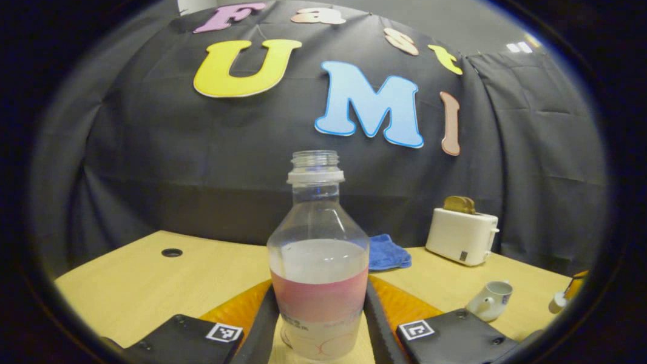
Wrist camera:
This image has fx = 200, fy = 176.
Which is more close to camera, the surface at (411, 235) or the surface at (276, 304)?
the surface at (276, 304)

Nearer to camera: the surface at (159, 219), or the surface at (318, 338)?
the surface at (318, 338)

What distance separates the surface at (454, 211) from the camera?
53.3 cm

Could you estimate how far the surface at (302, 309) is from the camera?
8.8 cm

